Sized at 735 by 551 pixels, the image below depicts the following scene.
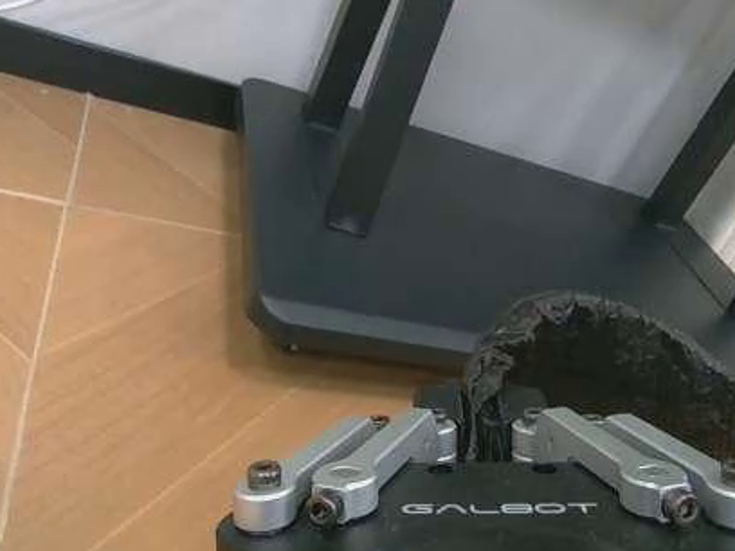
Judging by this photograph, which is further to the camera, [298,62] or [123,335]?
[298,62]

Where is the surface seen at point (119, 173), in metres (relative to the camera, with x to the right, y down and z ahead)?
(-0.251, -0.105, 0.748)

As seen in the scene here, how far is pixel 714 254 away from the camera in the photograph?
983 mm

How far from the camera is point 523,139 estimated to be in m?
1.02

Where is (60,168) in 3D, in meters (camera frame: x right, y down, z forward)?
(-0.296, -0.105, 0.716)

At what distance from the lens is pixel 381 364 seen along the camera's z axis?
662mm

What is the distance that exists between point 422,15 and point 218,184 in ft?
1.08

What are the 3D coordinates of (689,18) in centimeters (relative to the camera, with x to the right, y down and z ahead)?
(45.3, -36.2, 94.3)

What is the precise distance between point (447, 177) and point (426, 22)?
0.28 metres

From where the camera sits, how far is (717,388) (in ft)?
0.91

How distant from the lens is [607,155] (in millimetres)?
1068

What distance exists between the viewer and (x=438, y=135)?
3.062ft

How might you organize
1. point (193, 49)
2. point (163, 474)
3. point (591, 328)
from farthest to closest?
point (193, 49) > point (163, 474) > point (591, 328)

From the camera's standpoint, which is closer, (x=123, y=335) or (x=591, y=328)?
(x=591, y=328)

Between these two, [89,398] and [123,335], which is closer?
[89,398]

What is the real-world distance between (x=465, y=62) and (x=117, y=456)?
0.66 metres

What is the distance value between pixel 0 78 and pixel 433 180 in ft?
1.60

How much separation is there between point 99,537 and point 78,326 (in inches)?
7.08

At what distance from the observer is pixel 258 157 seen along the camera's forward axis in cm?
69.3

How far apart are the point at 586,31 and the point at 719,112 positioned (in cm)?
20.9

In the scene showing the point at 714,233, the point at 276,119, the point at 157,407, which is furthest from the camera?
the point at 714,233

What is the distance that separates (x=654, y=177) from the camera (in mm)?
1113

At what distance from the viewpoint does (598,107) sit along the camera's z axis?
100.7cm
